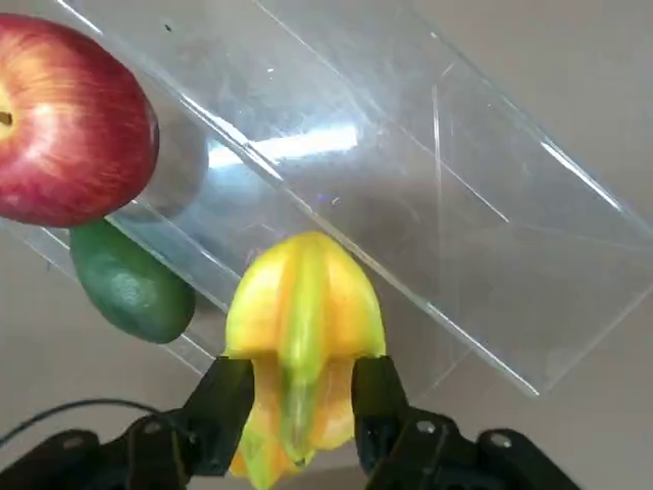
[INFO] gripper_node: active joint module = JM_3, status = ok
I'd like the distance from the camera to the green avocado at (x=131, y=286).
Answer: about 22.5 cm
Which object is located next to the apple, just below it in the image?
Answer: A dark green, avocado-like fruit is next to the apple.
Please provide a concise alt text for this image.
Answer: A black gripper holds a yellow star fruit near a red apple, a green fruit and a clear plastic container.
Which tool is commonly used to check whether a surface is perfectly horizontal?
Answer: A spirit level
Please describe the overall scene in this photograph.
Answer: A black two-fingered gripper holds a yellow star fruit at the bottom of the view. A red apple and a green, avocado-like fruit are at the left, and a clear plastic container rests on a plain, light brownish surface.
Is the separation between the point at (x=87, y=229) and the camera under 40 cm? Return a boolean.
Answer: true
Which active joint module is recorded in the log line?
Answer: JM_3
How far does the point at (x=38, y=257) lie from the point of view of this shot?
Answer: about 31.2 cm
